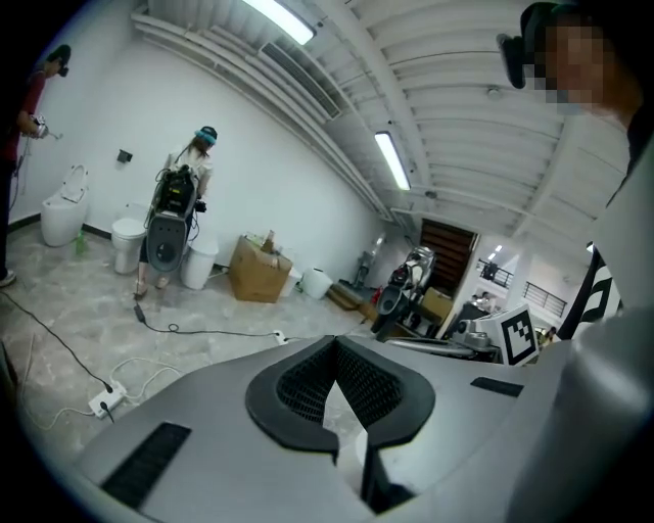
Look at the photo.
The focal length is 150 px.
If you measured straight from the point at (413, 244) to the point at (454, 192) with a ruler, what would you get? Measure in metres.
Roughly 3.418 m.
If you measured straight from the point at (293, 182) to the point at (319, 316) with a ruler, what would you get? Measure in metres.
Roughly 2.215 m.
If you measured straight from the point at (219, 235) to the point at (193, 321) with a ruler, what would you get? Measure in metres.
Roughly 1.333 m.
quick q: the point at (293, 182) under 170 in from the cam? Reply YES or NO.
YES.
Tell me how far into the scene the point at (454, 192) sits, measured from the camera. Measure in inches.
The depth is 74.8 in.
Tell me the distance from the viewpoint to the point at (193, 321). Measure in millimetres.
It's 1000 mm away.
